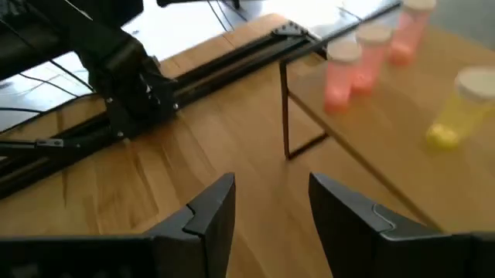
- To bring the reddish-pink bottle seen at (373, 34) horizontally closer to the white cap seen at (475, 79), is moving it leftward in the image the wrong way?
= yes
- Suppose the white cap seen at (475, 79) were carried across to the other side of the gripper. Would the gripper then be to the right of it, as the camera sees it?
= yes
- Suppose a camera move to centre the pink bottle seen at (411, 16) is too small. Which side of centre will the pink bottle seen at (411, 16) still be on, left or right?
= right
